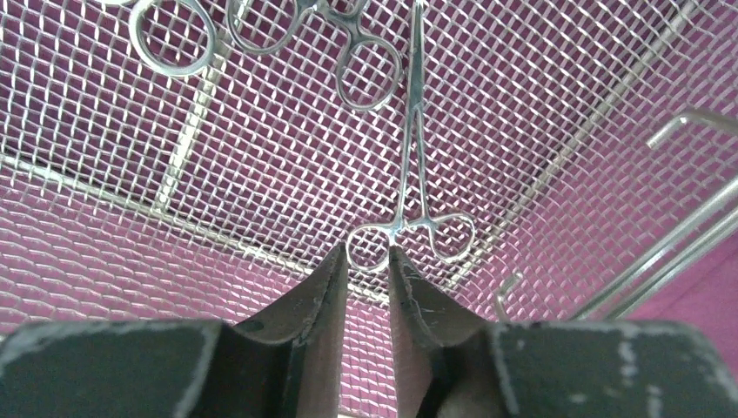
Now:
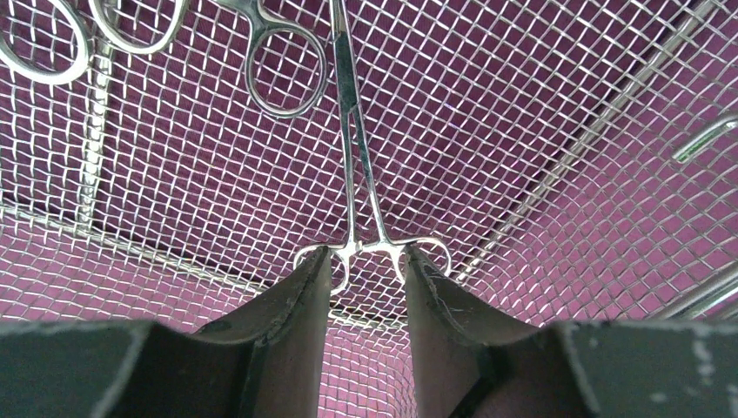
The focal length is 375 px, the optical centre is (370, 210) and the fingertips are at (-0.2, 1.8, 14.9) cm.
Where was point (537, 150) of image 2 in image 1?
[544, 144]
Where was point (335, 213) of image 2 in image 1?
[386, 195]
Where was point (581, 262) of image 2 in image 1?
[573, 234]
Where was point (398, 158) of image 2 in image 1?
[441, 148]
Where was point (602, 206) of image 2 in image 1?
[592, 187]
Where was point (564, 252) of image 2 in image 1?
[562, 226]
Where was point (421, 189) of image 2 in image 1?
[457, 174]
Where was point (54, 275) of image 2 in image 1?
[128, 251]
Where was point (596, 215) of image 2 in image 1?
[587, 194]
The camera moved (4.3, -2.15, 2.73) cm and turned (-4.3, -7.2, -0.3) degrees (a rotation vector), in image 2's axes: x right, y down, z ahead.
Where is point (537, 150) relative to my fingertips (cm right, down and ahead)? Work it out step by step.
Match in image 1: (544, 144)
Lens distortion: small
With the camera's turn undone = (544, 144) rotated by (4.3, 7.2, 0.3) degrees = (609, 110)
Shift in x = 609 - 537 = 72 px
Pixels from centre = 609 - 370 = 239 px
Depth = (focal length × move right - pixels from centre × move ahead) / shift = (375 × 4.3 - 239 × 2.73) / 72 = (1612.5 - 652.47) / 72 = 960.03 / 72 = 13.3 cm
Right of the camera = (x - centre x) × depth / focal length = (537 - 370) × 13.3 / 375 = 5.9 cm
Down from the camera = (y - centre y) × depth / focal length = (150 - 210) × 13.3 / 375 = -2.1 cm
Offset = (right, down, depth) - fingertips = (5.9, -2.1, 13.3) - (-0.2, 1.8, 14.9) = (6.1, -3.9, -1.6) cm
Would the fingertips close on that exact spot? no
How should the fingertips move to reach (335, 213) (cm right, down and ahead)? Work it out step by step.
Match in image 1: (386, 195)
Lens distortion: small
With the camera's turn undone = (386, 195) rotated by (4.3, 7.2, 0.3) degrees = (434, 166)
Shift in x = 434 - 335 = 99 px
Pixels from centre = 434 - 370 = 64 px
Depth = (focal length × move right - pixels from centre × move ahead) / shift = (375 × 4.3 - 64 × 2.73) / 99 = (1612.5 - 174.72) / 99 = 1437.78 / 99 = 14.5 cm
Right of the camera = (x - centre x) × depth / focal length = (335 - 370) × 14.5 / 375 = -1.4 cm
Down from the camera = (y - centre y) × depth / focal length = (213 - 210) × 14.5 / 375 = 0.1 cm
Offset = (right, down, depth) - fingertips = (-1.4, 0.1, 14.5) - (-0.2, 1.8, 14.9) = (-1.2, -1.7, -0.4) cm
Would the fingertips close on that exact spot? maybe
